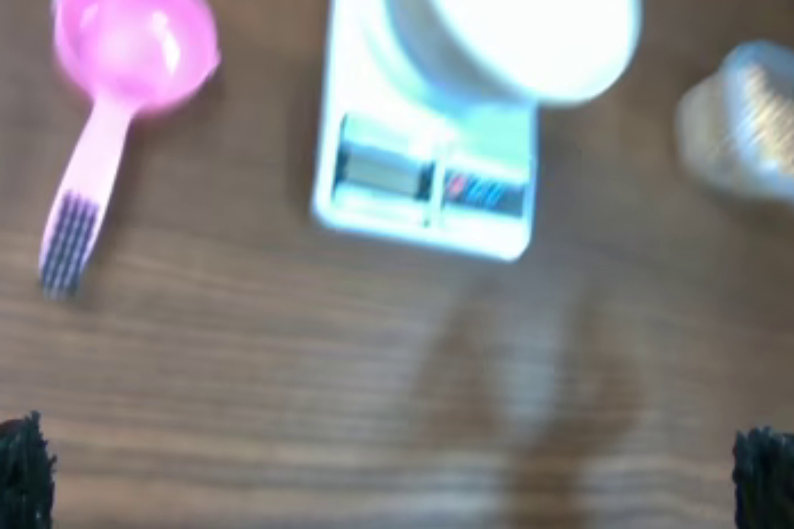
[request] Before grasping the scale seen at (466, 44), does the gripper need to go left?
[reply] No.
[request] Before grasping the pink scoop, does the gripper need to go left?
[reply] Yes.
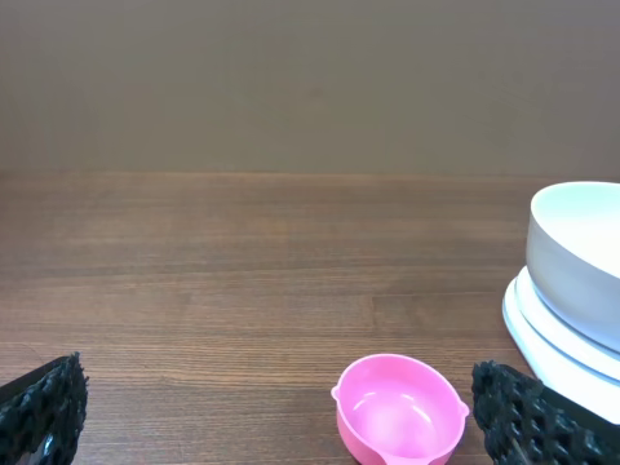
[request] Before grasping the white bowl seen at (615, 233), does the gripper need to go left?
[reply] No.
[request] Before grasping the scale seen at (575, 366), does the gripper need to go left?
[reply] No.
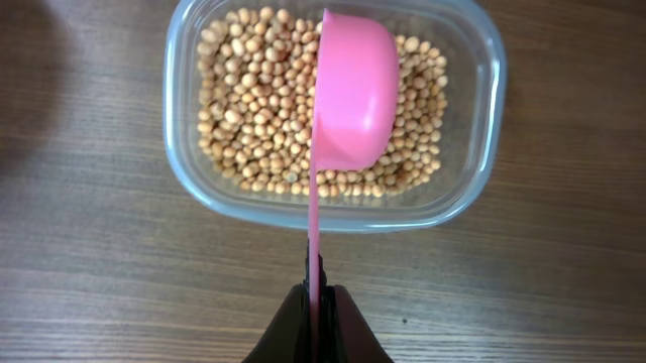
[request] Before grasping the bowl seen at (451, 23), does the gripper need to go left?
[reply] No.
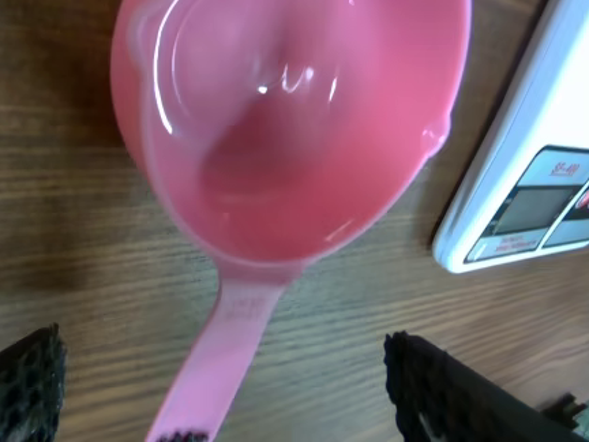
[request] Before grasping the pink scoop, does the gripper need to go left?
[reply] No.
